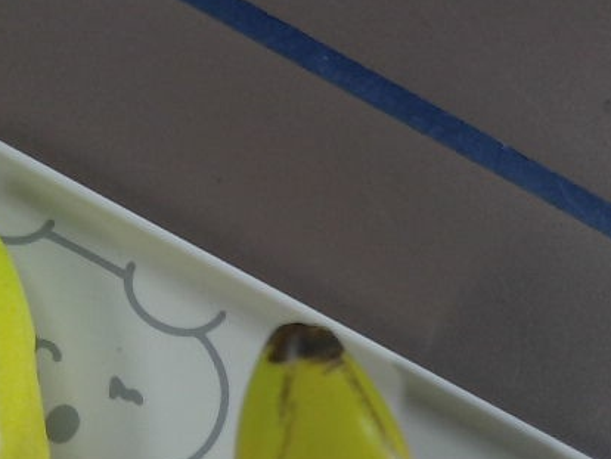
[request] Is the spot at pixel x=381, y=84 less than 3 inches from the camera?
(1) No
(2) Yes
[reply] 1
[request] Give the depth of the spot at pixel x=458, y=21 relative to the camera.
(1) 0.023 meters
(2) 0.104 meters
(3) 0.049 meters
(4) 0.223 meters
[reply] 4
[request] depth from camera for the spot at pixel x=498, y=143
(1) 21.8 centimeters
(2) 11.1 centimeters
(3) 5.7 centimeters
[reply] 1
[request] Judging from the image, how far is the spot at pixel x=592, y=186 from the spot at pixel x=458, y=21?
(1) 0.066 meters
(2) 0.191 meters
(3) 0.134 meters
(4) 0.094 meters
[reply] 1
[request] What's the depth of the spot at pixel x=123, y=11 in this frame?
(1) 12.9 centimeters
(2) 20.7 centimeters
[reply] 2
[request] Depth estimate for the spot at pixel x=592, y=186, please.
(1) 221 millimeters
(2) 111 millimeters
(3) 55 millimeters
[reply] 1
